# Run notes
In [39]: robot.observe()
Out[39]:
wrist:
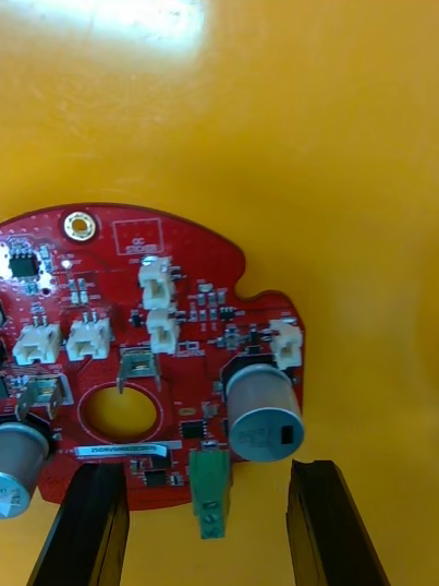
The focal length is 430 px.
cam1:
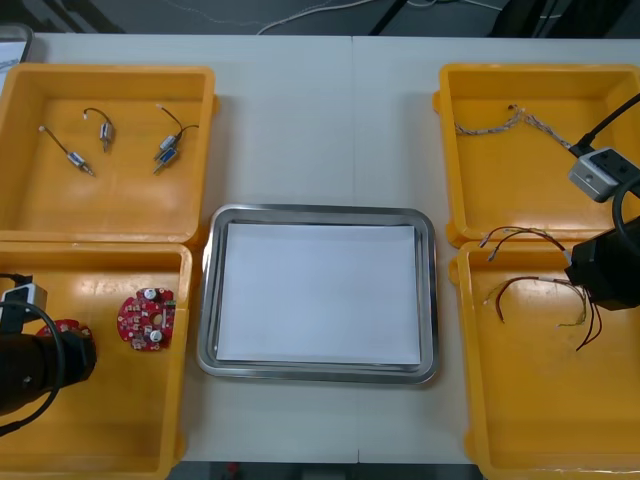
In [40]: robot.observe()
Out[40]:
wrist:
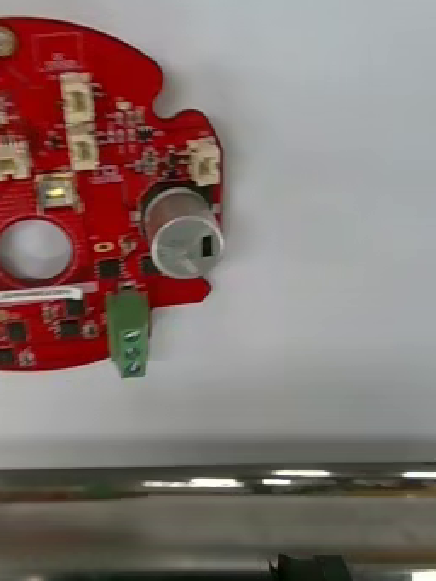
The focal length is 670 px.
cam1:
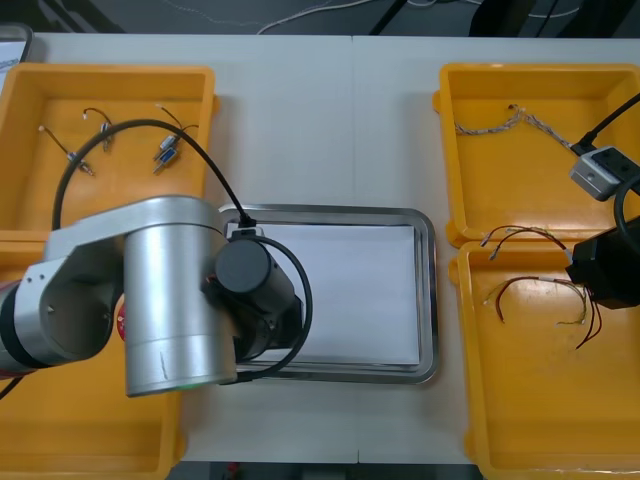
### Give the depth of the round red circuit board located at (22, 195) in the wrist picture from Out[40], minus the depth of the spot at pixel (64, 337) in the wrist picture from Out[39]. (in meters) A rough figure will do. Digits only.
0.05

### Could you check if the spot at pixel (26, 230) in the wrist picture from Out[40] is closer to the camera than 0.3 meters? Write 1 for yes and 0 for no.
1

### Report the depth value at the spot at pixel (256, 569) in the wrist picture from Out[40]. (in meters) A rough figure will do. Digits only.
0.19

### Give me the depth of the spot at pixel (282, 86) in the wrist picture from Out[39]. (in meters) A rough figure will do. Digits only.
0.09

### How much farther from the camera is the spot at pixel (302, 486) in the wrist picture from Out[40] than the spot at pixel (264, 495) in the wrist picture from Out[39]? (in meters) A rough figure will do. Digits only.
0.08

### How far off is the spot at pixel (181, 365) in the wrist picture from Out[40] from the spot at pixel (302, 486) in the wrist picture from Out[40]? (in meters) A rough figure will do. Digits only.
0.05

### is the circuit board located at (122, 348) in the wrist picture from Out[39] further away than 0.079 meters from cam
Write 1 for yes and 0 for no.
1

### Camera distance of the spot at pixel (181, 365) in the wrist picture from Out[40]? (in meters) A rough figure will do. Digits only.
0.19

